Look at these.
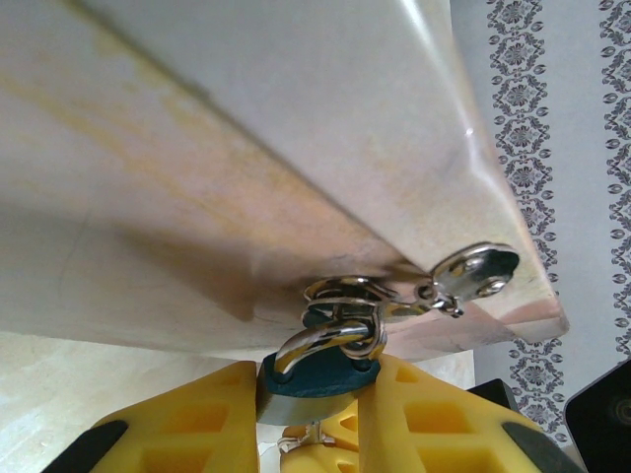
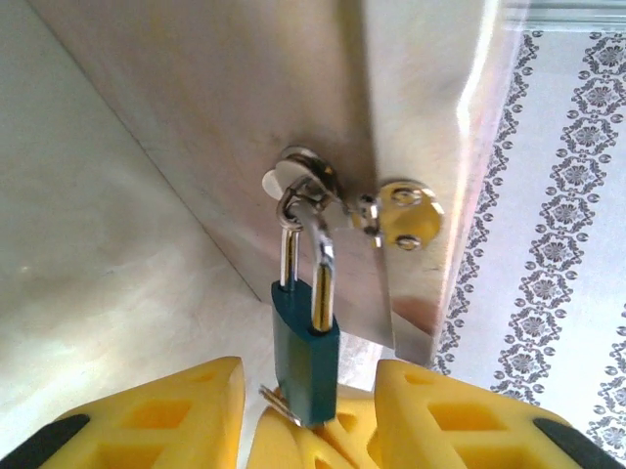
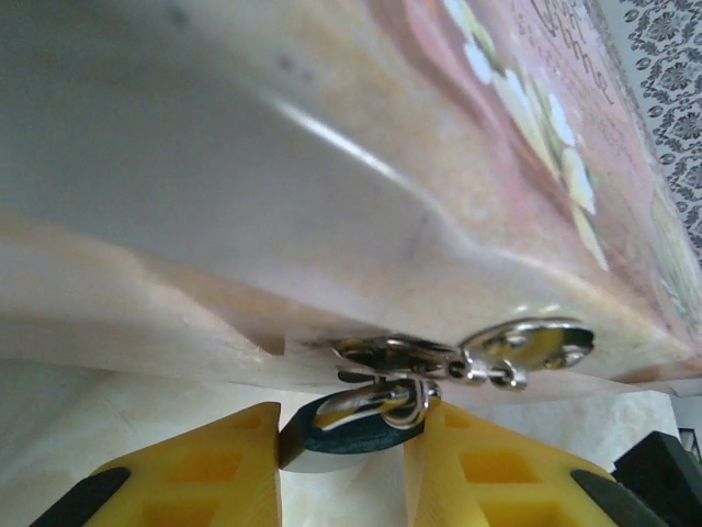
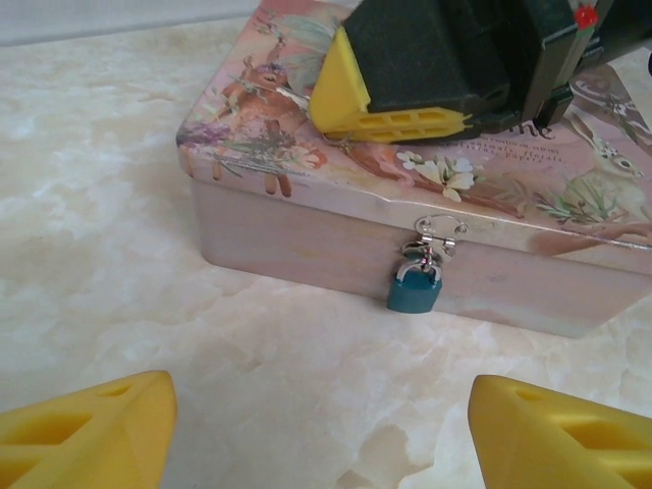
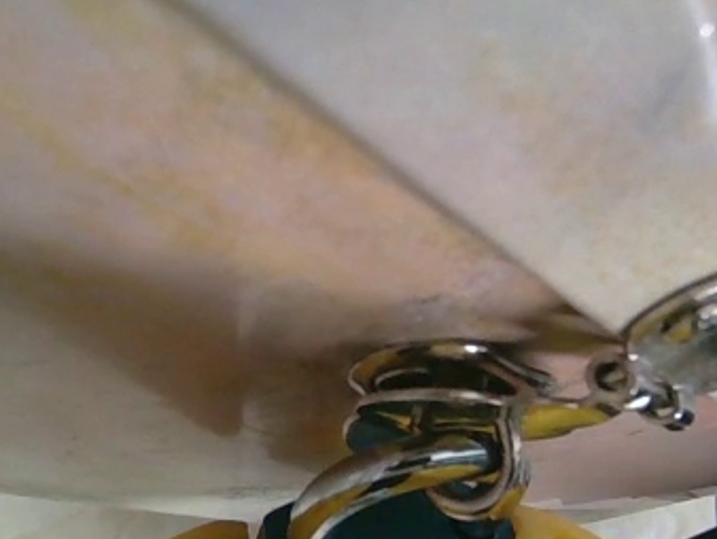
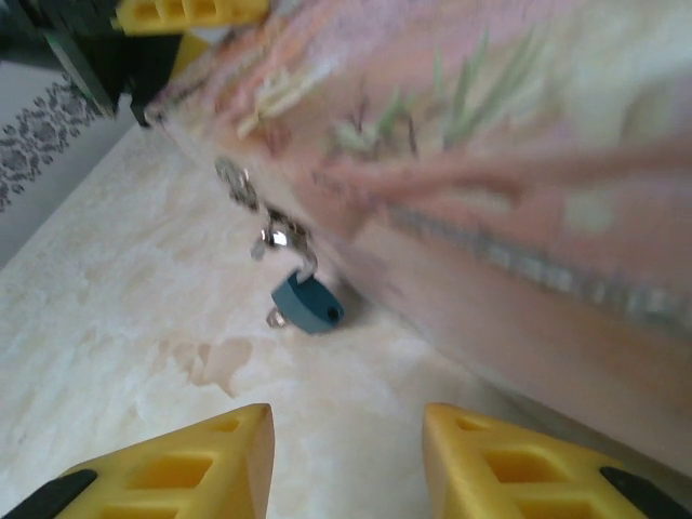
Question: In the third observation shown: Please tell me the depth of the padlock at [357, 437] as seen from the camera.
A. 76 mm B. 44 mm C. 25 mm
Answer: A. 76 mm

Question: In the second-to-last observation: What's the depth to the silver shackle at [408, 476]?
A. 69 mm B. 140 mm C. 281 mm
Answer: A. 69 mm

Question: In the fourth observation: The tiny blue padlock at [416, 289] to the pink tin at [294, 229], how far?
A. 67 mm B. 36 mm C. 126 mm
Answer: A. 67 mm

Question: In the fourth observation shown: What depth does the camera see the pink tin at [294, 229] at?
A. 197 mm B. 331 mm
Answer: A. 197 mm

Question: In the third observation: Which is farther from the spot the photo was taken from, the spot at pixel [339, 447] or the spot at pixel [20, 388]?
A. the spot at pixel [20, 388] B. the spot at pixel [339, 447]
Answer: A. the spot at pixel [20, 388]

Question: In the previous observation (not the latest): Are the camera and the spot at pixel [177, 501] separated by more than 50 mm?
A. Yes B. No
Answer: A. Yes

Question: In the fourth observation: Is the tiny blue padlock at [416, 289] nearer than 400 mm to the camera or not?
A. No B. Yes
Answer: B. Yes

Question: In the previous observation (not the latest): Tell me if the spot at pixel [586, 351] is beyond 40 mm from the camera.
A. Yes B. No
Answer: A. Yes

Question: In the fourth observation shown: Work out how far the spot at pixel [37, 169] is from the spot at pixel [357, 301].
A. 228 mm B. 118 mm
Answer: A. 228 mm

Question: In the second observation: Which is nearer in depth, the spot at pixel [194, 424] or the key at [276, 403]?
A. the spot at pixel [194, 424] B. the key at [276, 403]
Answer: A. the spot at pixel [194, 424]

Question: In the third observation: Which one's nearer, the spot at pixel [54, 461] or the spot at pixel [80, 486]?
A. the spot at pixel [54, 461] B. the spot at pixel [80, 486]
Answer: B. the spot at pixel [80, 486]

